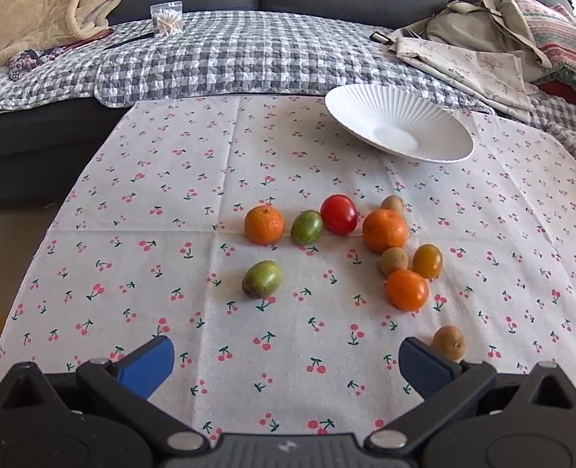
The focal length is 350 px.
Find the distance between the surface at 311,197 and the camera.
The camera is 378 mm from the surface at 311,197.

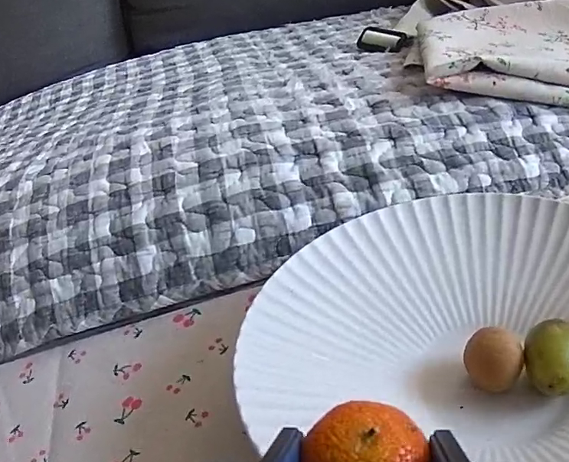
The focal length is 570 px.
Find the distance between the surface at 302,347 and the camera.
The camera is 248 mm from the surface at 302,347.

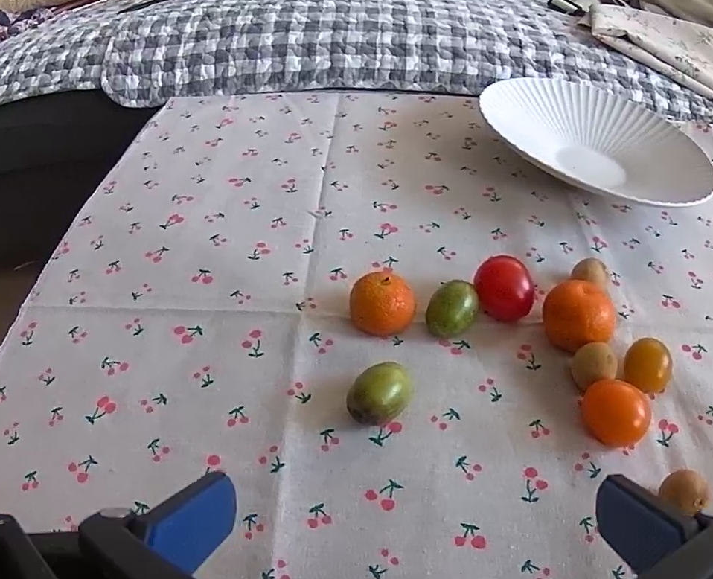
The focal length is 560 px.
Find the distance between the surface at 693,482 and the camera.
The camera is 216 mm from the surface at 693,482.

